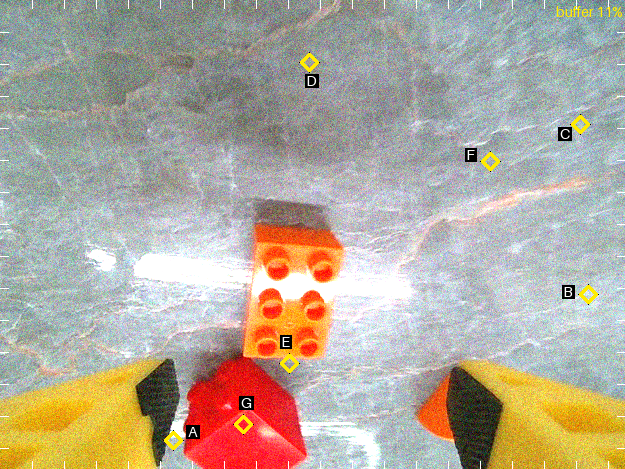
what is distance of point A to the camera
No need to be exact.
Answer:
Roughly 18 cm.
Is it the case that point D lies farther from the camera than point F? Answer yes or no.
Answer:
No.
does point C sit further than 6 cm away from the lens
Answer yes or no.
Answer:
Yes.
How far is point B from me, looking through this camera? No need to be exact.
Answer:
Roughly 20 cm.
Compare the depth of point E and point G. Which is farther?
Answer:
Point E.
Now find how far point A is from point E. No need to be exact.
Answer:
Roughly 7 cm.
